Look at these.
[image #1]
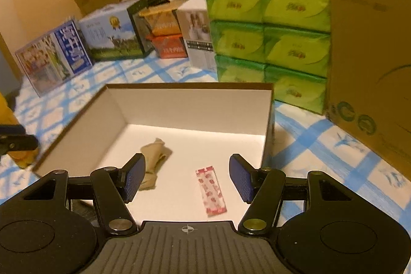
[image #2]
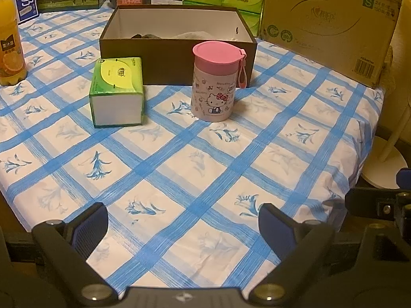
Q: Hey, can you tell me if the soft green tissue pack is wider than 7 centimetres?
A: Yep.
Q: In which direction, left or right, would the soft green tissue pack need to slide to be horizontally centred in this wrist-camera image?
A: Right.
